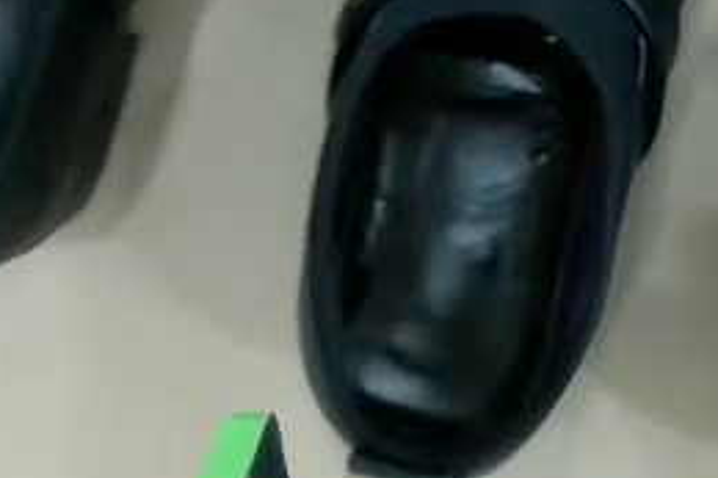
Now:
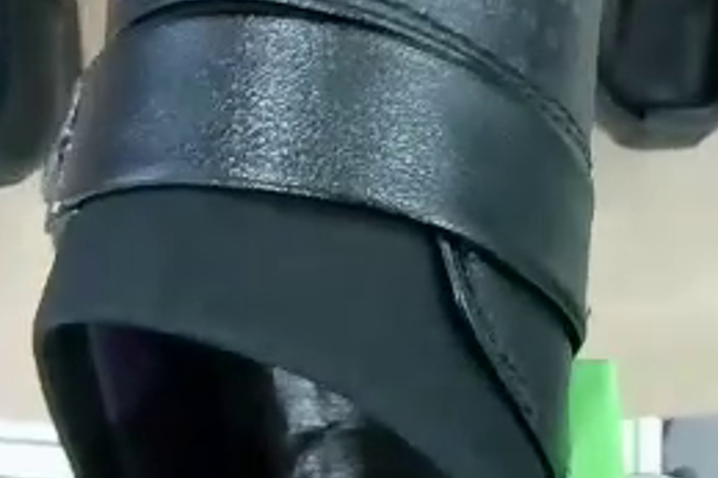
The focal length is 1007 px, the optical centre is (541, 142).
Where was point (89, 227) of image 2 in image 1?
on the gripper
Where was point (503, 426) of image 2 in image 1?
on the gripper
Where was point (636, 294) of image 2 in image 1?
out of view
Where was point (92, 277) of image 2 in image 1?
on the gripper
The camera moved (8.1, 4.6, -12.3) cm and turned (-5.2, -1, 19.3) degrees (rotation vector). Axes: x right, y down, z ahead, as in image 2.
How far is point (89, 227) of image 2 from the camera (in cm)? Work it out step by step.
In image 1: it moves with the camera, so can't triangulate
Depth ≈ 10.2 cm
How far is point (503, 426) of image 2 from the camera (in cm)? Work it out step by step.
In image 1: it moves with the camera, so can't triangulate
Depth ≈ 10.3 cm
